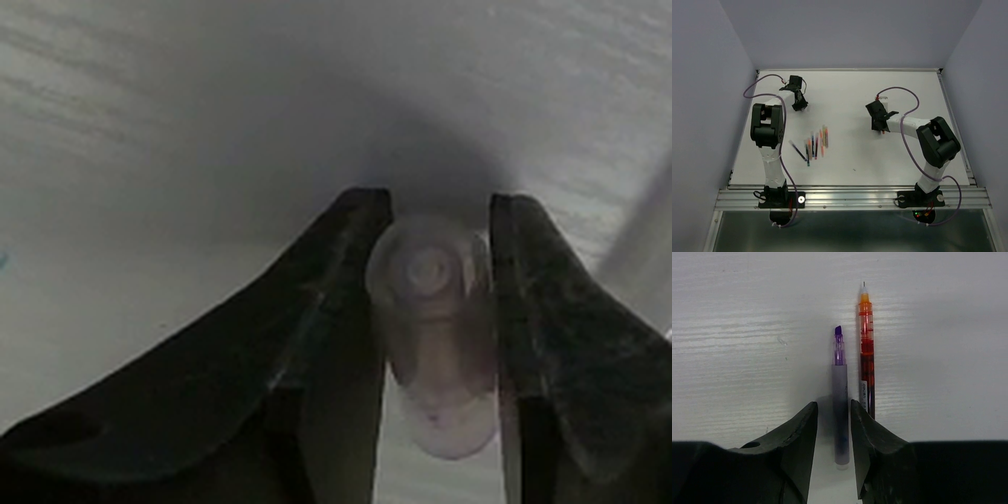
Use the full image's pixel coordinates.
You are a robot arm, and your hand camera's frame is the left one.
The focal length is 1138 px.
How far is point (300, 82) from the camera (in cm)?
14.1
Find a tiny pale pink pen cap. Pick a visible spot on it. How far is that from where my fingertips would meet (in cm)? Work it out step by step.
Where the fingertips would meet: at (439, 212), depth ≈ 14.9 cm
Tiny pale pink pen cap: at (433, 328), depth ≈ 13.1 cm
Ahead = object depth − fingertip depth = 13.1 − 14.9 = -1.8 cm
Right of the fingertips ≈ 0.0 cm
Down from the fingertips ≈ 1.1 cm
Straight-line distance = √(ahead² + right² + down²) = √((-1.8)² + 0.0² + 1.1²) = 2.1 cm
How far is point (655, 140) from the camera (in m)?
0.151
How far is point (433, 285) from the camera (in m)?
0.131
